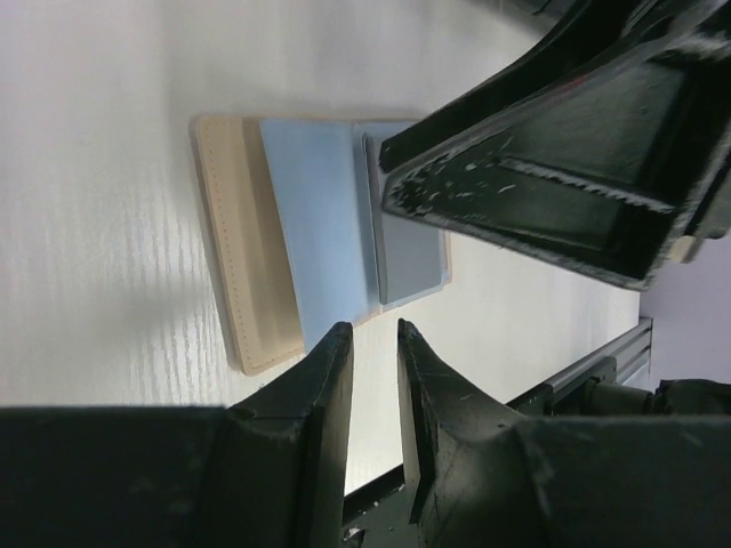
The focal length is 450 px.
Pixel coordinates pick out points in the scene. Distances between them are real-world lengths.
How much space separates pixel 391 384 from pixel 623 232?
161 mm

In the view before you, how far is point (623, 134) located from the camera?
121 mm

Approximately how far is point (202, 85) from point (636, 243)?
0.521 feet

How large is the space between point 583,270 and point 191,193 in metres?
0.138

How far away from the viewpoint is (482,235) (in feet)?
0.443

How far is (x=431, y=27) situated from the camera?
261 mm

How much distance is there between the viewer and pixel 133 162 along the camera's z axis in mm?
152

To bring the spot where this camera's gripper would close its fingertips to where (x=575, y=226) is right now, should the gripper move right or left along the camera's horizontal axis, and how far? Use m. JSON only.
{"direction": "right", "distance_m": 0.060}

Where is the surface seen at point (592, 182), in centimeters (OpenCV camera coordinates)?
(6.1, -2.6, 12.2)

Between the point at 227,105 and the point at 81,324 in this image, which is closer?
the point at 81,324

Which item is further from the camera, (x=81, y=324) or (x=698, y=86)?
(x=81, y=324)

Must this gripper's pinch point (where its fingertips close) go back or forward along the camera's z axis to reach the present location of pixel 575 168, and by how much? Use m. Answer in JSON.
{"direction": "back", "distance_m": 0.023}

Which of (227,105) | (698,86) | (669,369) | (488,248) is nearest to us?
(698,86)

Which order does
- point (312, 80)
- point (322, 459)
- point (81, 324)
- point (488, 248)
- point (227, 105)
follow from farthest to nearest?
point (488, 248) → point (312, 80) → point (227, 105) → point (81, 324) → point (322, 459)

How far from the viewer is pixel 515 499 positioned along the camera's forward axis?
0.105ft

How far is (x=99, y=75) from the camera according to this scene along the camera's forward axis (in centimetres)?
14.3

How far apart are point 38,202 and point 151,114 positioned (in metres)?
0.047

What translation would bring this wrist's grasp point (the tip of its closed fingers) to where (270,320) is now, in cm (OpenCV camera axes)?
(-4.5, 0.0, 4.3)

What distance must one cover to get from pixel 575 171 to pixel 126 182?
0.471ft

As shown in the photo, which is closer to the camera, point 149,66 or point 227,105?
point 149,66

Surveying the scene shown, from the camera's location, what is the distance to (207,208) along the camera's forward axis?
172mm

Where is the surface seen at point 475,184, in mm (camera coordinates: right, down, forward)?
(31, -27, 131)

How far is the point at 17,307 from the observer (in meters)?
0.132

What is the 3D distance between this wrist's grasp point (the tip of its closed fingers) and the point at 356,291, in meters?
0.077

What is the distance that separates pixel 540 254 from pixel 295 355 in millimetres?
120

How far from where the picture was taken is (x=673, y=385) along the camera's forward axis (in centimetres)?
42.2

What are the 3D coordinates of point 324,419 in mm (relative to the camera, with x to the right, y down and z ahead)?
(-7, 23, 70)
